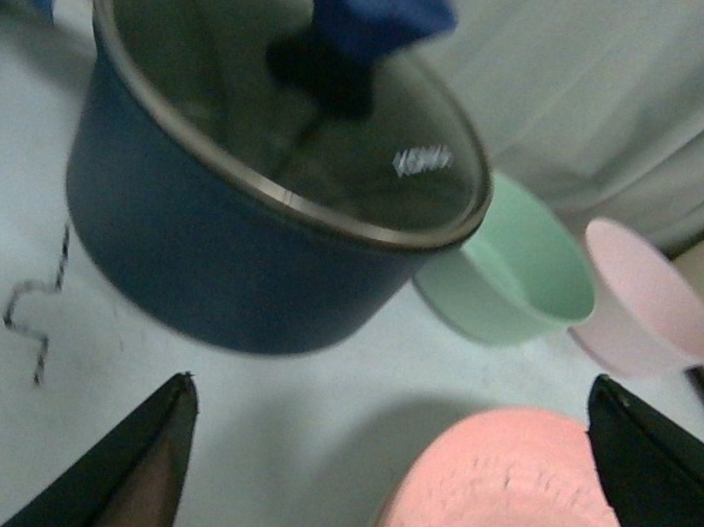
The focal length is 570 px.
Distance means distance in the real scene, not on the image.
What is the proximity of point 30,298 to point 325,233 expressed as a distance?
114 mm

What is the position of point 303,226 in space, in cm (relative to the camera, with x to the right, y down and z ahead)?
(-1.4, -1.1, 16.6)

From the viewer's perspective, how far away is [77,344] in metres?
0.20

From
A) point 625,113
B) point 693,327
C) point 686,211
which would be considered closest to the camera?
point 625,113

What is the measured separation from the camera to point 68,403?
0.598ft

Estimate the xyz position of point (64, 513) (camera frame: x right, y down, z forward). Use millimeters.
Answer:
(-34, 30, 66)

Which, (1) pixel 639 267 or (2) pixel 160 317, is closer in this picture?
(2) pixel 160 317

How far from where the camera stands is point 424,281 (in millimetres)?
310

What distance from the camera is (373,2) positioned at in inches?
7.16

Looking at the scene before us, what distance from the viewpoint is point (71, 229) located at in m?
0.22

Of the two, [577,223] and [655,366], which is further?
[577,223]

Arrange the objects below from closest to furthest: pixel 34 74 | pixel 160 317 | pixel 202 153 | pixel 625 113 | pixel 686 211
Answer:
pixel 202 153 → pixel 160 317 → pixel 34 74 → pixel 625 113 → pixel 686 211

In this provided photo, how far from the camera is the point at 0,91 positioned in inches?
9.81

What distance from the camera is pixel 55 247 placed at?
21.6cm

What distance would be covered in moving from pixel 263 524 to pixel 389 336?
0.12 metres

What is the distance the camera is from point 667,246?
49.3cm

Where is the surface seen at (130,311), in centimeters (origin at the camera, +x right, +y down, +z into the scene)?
(-8.6, 1.9, 21.6)

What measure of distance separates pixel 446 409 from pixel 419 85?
155 millimetres

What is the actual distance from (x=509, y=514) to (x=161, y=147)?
7.78 inches

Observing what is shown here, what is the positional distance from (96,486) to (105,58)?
0.13 m

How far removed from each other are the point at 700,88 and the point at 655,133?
36 millimetres

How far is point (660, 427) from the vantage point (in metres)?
0.09

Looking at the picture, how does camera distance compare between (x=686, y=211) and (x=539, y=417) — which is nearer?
(x=539, y=417)
